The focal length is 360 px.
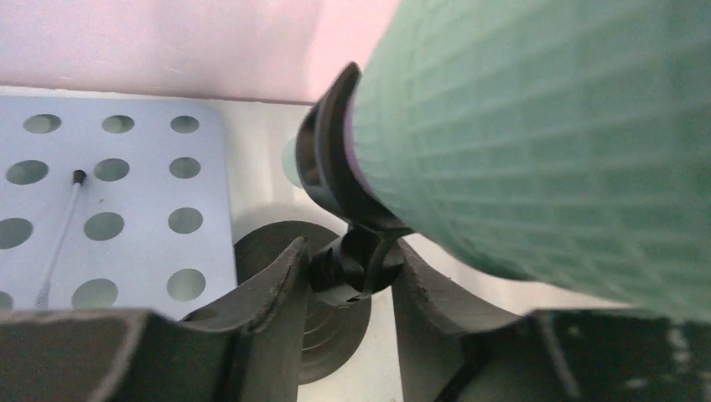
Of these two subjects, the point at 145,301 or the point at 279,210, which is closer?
the point at 145,301

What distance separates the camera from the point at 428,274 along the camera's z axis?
101 millimetres

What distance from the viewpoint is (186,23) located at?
23.0cm

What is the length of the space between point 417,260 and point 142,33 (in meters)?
0.236

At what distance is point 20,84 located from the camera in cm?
24.9

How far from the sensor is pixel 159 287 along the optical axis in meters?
0.193

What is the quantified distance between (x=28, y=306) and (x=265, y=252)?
0.124 m

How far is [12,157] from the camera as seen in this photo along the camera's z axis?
215 mm

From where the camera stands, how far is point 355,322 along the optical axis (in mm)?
259

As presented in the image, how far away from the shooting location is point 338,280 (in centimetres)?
11.7

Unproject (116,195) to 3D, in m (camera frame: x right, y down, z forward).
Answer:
(-0.147, -0.004, 0.218)

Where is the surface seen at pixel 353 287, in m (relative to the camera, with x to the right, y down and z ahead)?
(-0.001, 0.027, 0.112)

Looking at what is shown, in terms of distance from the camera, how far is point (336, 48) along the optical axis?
0.272 m

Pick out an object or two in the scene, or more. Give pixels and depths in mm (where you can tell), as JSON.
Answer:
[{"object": "mint mic", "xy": [545, 142]}, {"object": "black mount", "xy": [329, 163], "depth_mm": 83}]

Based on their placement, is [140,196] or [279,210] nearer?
[140,196]

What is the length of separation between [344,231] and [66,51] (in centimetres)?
22.5

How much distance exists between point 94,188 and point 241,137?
107 millimetres

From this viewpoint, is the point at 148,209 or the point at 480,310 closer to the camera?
the point at 480,310
